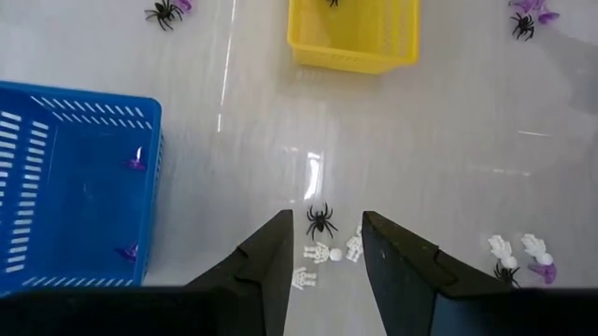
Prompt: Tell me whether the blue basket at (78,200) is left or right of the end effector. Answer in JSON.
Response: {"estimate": "left"}

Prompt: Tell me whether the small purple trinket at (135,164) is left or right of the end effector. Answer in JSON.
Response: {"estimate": "left"}

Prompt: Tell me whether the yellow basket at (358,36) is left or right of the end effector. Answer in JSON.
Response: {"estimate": "right"}

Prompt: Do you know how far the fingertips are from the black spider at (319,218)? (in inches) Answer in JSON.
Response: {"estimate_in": 7.0}

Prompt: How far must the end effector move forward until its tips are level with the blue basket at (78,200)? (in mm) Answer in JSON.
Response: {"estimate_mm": 132}

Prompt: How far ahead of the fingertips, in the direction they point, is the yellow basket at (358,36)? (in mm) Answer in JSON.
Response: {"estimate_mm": 241}

